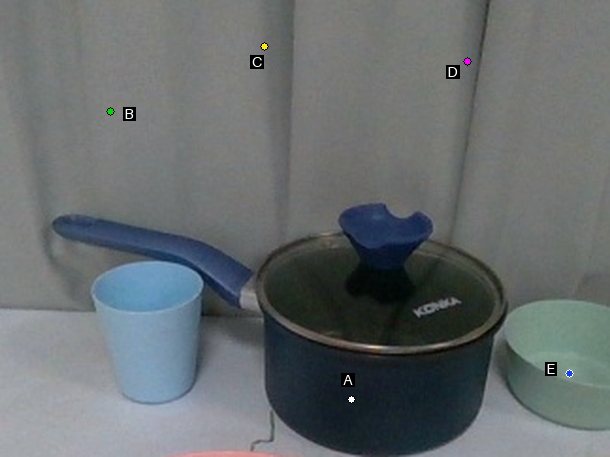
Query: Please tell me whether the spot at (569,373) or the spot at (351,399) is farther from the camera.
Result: The spot at (569,373)
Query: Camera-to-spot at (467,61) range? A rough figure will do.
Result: About 533 mm
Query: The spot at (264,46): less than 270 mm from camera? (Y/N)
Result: N
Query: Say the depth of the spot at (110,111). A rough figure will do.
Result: About 545 mm
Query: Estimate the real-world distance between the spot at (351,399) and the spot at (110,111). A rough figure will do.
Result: About 265 mm
